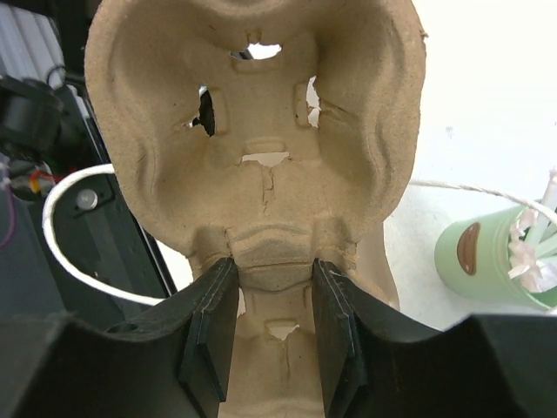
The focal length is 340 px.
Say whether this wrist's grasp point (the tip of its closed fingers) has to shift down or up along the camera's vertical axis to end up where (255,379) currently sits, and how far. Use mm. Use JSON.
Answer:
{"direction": "down", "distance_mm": 54}

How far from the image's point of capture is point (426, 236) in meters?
0.461

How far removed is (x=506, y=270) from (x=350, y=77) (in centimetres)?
28.4

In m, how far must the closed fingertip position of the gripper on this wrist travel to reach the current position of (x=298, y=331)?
0.039

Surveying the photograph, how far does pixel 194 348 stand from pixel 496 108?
1.846ft

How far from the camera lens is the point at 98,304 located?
46.3cm

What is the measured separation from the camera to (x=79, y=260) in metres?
0.474

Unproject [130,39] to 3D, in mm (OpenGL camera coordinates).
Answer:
(-44, 51, -103)

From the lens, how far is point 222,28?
108mm

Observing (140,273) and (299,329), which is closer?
(299,329)

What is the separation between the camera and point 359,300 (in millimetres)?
93

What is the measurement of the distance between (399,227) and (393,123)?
0.383 meters

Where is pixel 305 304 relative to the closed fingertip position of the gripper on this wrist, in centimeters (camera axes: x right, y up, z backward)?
(1.6, -2.4, -0.3)

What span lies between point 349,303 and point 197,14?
0.095 m

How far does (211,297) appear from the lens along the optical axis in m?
0.096

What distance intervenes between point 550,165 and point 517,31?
8.23 inches

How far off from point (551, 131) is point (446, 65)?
0.570ft

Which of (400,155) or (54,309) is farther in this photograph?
(54,309)

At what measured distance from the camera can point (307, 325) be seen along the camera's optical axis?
0.153m

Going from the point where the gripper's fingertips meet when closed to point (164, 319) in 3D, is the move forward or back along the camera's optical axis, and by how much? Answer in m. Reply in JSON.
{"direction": "back", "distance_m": 0.070}

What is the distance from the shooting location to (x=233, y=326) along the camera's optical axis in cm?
12.5

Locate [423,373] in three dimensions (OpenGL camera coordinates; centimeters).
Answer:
(1.9, -2.1, -4.4)

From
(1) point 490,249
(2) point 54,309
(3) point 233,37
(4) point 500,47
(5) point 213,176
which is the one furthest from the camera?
(4) point 500,47

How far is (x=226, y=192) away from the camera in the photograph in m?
0.146

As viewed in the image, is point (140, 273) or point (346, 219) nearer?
point (346, 219)

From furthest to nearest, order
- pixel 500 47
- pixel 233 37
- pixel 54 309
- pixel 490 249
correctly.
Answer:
pixel 500 47 > pixel 54 309 > pixel 490 249 > pixel 233 37

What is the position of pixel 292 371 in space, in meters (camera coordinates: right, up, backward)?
(0.007, -0.071, -0.148)
